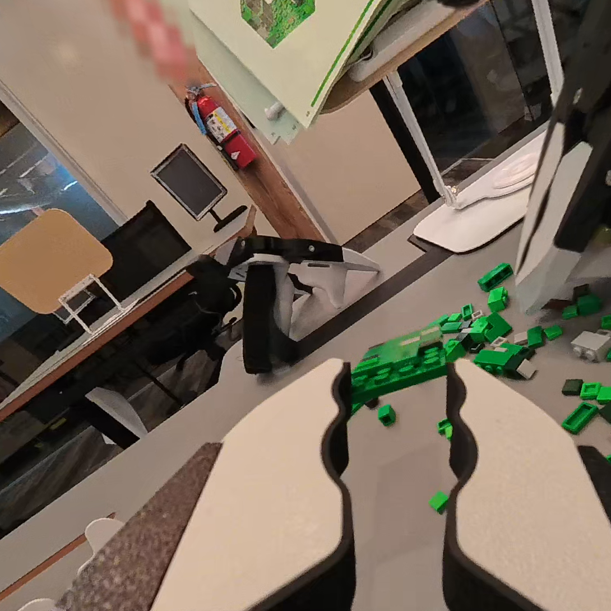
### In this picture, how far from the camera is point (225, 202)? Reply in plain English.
Point (225, 202) is at a depth of 3.59 m.

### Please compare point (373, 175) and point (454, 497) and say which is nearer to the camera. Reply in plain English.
Comparing point (373, 175) with point (454, 497), the nearer to the camera is point (454, 497).

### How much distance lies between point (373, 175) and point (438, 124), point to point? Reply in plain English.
The real-world distance between point (373, 175) and point (438, 124) is approximately 0.65 m.

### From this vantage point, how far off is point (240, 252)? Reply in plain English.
From the lens, point (240, 252) is about 0.44 m away.

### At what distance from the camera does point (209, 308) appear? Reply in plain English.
Point (209, 308) has a depth from the camera of 1.74 m.

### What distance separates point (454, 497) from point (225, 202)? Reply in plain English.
The estimated distance from point (225, 202) to point (454, 497) is 3.62 m.

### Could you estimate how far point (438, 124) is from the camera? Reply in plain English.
Point (438, 124) sits 3.83 m from the camera.

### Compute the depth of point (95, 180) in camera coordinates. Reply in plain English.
In camera coordinates, point (95, 180) has a depth of 3.79 m.

